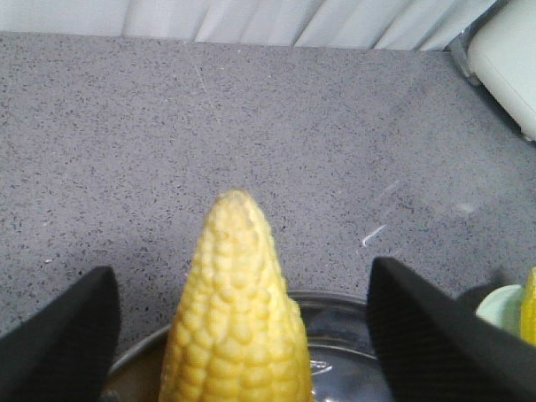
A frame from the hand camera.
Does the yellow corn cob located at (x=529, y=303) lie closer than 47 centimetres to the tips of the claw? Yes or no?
Yes.

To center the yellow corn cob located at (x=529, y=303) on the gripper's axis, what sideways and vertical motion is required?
23.5 centimetres right and 15.1 centimetres down.

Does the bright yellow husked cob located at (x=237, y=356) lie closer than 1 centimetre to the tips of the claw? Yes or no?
No.

